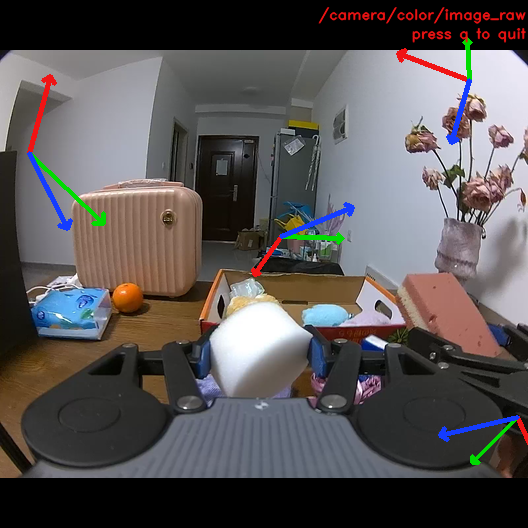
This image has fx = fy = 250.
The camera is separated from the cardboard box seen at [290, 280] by 52.7 cm.
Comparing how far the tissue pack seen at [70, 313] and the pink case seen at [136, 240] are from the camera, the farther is the pink case.
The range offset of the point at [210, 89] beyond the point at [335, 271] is 182.3 cm.
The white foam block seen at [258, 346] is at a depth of 10.8 cm.
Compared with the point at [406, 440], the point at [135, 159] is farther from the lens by 225.1 cm.
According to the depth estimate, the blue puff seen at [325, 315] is 41.7 cm from the camera.
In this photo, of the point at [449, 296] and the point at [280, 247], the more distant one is the point at [280, 247].
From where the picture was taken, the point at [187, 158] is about 384.6 cm away.
